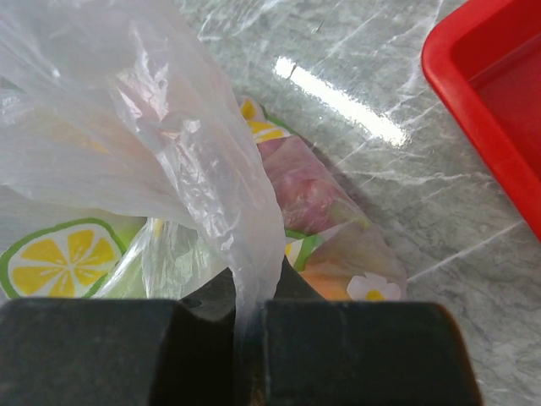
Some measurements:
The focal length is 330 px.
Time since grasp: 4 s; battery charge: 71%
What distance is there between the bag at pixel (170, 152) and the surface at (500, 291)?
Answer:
approximately 23.5 centimeters
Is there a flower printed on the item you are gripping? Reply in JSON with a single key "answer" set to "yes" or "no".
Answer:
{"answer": "yes"}
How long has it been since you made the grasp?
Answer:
4 seconds
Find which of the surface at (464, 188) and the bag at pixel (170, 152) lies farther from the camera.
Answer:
the surface at (464, 188)
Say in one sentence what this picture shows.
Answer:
A dark gripper holds a see-through plastic bag with a citrus print above a grey marbled surface, beside a red tray-like object.
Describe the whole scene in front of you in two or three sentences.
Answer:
My dark gripper is pinching the gathered top of a translucent plastic bag printed with yellow citrus slices and a white flower. Something pinkish shows through the plastic. The bag is over a shiny grey marble-patterned surface, with part of a red tray-like object at the right.
